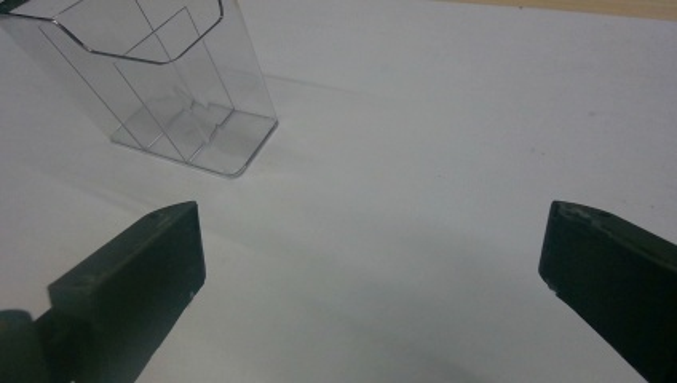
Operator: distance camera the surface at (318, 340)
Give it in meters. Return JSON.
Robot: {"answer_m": 0.160}
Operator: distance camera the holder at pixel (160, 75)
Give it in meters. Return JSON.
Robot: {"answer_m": 0.167}
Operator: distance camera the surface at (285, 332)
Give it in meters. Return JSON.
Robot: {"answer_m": 0.164}
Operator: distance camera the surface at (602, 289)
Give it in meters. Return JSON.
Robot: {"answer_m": 0.069}
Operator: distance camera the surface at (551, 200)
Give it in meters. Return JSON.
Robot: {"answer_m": 0.187}
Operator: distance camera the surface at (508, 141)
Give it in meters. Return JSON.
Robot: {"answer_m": 0.214}
